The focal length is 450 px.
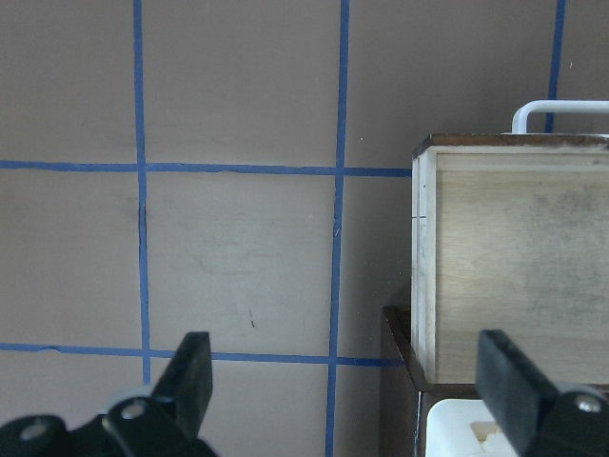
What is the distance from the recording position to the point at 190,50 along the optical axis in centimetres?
51.3

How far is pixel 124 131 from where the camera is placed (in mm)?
527

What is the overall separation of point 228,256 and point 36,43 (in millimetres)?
335

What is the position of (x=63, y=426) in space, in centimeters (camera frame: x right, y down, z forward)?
(-5.5, 4.4, 9.8)

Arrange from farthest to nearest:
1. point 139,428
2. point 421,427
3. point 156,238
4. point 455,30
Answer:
1. point 156,238
2. point 455,30
3. point 421,427
4. point 139,428

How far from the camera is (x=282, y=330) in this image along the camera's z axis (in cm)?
55.0

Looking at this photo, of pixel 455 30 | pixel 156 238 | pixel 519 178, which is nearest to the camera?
pixel 519 178

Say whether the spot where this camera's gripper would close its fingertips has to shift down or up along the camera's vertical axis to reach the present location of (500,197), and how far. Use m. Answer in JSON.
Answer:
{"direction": "up", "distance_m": 0.066}

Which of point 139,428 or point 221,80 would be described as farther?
point 221,80

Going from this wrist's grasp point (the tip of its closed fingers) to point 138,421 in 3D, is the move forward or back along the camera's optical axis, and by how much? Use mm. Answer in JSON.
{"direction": "back", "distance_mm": 65}

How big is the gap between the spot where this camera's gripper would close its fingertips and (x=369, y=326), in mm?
400

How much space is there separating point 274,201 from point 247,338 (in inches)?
6.85

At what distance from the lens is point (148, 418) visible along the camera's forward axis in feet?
0.312

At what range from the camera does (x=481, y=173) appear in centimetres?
41.5

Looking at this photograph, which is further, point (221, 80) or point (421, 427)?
point (221, 80)

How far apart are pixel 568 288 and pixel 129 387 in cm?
51.7

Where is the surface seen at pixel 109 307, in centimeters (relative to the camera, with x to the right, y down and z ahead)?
(-25.2, 10.0, 55.4)

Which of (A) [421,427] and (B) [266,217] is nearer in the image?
(A) [421,427]

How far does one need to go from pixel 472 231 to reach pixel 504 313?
0.083 metres

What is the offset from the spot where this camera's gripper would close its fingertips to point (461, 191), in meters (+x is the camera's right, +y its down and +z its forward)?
(0.129, -0.072, 0.257)

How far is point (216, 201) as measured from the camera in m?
0.533

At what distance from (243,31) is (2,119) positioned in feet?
1.009

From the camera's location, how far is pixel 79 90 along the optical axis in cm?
52.3

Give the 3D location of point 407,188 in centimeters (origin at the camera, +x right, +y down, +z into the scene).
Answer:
(11.2, -4.6, 52.5)

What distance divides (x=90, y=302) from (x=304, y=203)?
11.62 inches

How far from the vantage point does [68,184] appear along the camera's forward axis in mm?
537

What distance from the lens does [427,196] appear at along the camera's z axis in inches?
14.95
